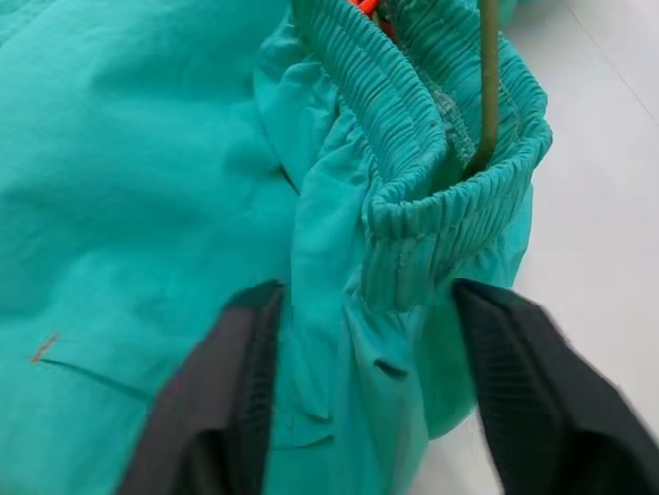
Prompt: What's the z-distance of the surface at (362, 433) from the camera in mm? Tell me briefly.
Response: Its depth is about 100 millimetres.

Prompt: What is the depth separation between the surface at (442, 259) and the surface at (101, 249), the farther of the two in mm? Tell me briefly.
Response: Estimated 39 millimetres.

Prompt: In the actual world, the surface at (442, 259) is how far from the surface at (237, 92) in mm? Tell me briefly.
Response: About 109 millimetres apart.

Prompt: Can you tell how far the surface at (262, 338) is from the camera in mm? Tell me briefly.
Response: Looks like 75 millimetres.

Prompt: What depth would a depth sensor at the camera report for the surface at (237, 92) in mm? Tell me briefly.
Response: Around 165 millimetres.

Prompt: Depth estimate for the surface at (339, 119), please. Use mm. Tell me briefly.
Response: Roughly 137 millimetres from the viewpoint.

